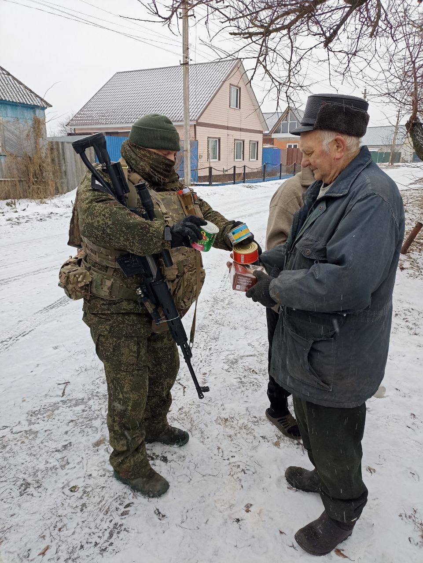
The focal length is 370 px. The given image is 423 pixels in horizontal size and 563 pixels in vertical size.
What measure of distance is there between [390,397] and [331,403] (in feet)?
6.23

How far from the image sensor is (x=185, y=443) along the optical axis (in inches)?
106

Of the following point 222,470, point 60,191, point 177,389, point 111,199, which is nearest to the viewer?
point 111,199

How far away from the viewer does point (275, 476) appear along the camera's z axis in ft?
8.02

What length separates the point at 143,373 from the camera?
229 cm

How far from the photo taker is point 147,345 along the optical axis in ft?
8.09

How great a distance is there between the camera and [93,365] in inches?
138

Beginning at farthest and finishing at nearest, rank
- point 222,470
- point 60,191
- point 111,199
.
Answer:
point 60,191
point 222,470
point 111,199

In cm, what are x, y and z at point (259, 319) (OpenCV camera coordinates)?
(59, 47, 462)

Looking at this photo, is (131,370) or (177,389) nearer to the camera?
(131,370)

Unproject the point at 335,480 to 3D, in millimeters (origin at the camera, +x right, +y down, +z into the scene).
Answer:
(612, 981, 1830)

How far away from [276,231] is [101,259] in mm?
1213

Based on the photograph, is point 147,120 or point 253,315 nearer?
point 147,120

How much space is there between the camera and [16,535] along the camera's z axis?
6.53 feet

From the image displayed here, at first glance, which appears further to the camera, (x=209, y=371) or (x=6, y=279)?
(x=6, y=279)

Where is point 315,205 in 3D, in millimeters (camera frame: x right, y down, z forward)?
(511, -376, 1825)

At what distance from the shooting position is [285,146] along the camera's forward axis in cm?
3597

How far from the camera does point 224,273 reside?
6094 millimetres

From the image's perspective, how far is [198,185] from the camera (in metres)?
17.5

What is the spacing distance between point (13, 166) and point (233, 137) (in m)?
14.7

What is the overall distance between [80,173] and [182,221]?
13785mm

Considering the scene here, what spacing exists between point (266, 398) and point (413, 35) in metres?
5.78

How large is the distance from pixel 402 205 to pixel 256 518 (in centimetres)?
188
